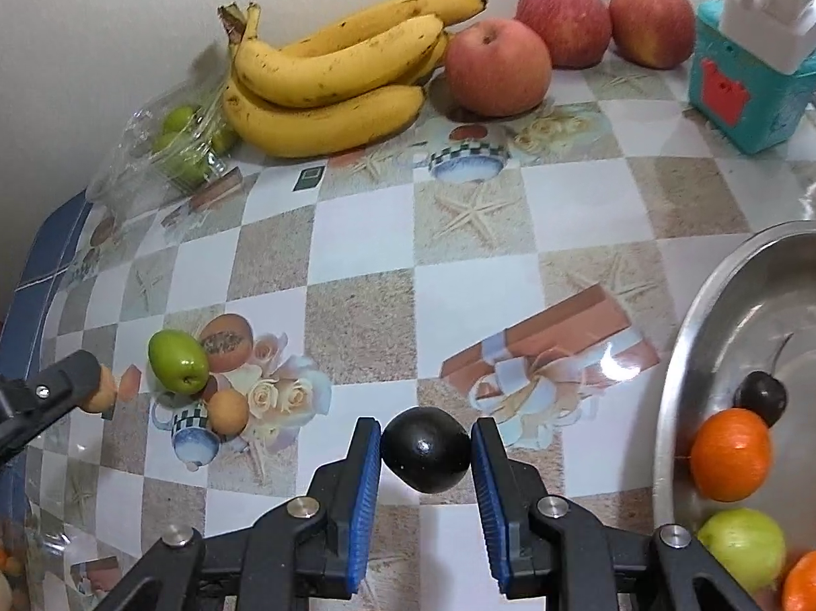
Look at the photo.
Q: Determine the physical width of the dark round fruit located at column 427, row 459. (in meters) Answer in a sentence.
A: The dark round fruit located at column 427, row 459 is roughly 0.027m across.
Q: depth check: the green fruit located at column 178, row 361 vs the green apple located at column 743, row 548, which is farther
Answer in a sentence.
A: Between the green fruit located at column 178, row 361 and the green apple located at column 743, row 548, the one lying at greater depth is the green fruit.
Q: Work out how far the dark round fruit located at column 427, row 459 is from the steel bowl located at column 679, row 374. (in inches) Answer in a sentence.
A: Measured point to point, the dark round fruit located at column 427, row 459 and the steel bowl located at column 679, row 374 are 4.1in apart.
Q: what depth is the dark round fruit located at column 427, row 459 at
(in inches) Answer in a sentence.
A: From the viewpoint of this photo, the dark round fruit located at column 427, row 459 is 4.4in away.
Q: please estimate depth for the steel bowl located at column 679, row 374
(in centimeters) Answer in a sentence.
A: The camera is separated from the steel bowl located at column 679, row 374 by 13.9cm.
